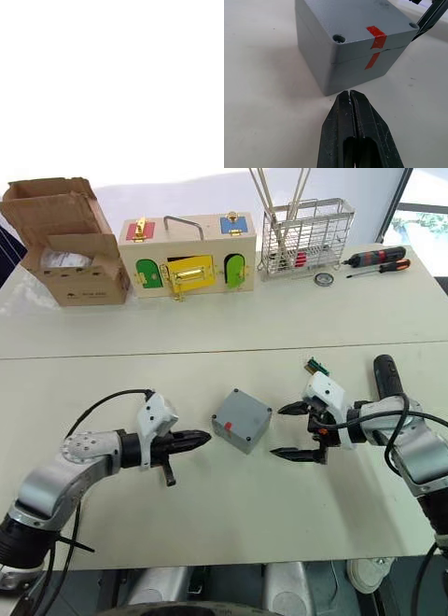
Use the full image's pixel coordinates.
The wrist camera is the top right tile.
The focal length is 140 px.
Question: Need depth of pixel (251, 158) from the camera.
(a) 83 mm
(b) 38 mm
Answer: a

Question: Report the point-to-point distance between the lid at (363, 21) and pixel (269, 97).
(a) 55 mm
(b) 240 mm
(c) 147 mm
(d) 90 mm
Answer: d

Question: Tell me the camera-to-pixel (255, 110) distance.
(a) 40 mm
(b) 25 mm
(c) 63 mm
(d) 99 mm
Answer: d

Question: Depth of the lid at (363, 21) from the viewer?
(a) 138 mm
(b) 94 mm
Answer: b

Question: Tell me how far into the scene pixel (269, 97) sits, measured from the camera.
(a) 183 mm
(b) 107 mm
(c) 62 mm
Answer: b

